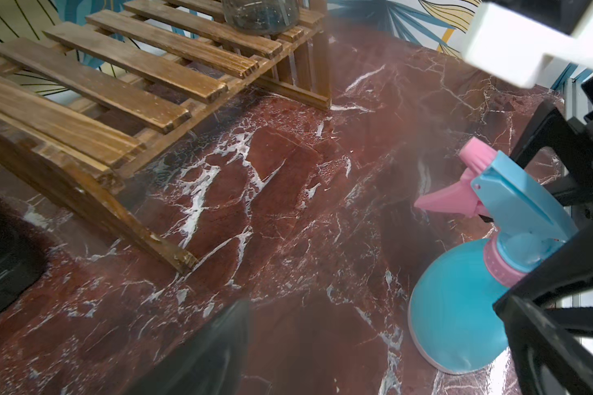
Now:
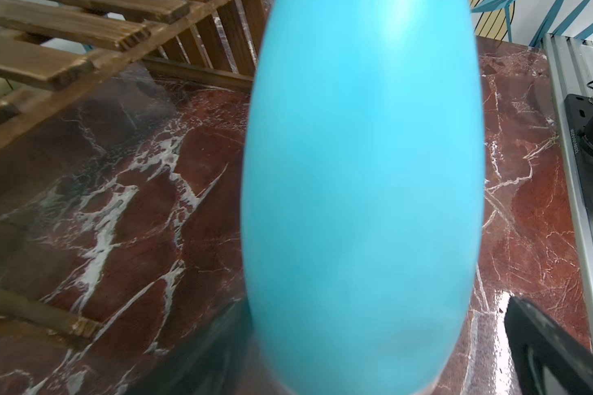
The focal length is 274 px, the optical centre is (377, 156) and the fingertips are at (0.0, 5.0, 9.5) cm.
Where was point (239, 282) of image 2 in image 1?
[290, 249]
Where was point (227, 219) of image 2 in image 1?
[283, 202]
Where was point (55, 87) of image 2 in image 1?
[209, 101]
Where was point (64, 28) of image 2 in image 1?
[208, 59]
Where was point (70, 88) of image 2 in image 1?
[215, 102]
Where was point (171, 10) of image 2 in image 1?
[272, 50]
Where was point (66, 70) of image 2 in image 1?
[215, 91]
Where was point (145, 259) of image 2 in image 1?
[225, 221]
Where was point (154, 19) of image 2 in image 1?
[260, 55]
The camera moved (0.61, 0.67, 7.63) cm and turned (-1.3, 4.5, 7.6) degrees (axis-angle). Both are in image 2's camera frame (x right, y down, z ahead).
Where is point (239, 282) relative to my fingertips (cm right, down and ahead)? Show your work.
In image 1: (290, 249)
Lens distortion: small
Without the rotation = (290, 249) rotated by (1.3, -4.5, -7.6) degrees = (280, 257)
Parallax in x = 280 - 239 = 41 px
Pixels from centre = 280 - 377 = -97 px
Depth = (focal length × move right - pixels from centre × move ahead) / parallax = (274 × 0.61 - (-97) × 7.63) / 41 = (167.14 - (-740.11)) / 41 = 907.25 / 41 = 22.1 cm
Right of the camera ≈ -11.2 cm
Down from the camera ≈ 9.6 cm
Offset = (right, down, depth) - fingertips = (-11.2, 9.6, 22.1) - (0.0, 5.0, 9.5) = (-11.2, 4.6, 12.6) cm
Is that point where the fingertips would close? no
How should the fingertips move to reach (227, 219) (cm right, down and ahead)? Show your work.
In image 1: (283, 202)
Lens distortion: small
Without the rotation = (283, 202) rotated by (1.3, -4.5, -7.6) degrees = (266, 211)
Parallax in x = 266 - 227 = 39 px
Pixels from centre = 266 - 377 = -111 px
Depth = (focal length × move right - pixels from centre × move ahead) / parallax = (274 × 0.61 - (-111) × 7.63) / 39 = (167.14 - (-846.93)) / 39 = 1014.07 / 39 = 26.0 cm
Right of the camera ≈ -14.4 cm
Down from the camera ≈ 5.6 cm
Offset = (right, down, depth) - fingertips = (-14.4, 5.6, 26.0) - (0.0, 5.0, 9.5) = (-14.4, 0.6, 16.5) cm
Is that point where the fingertips would close? no
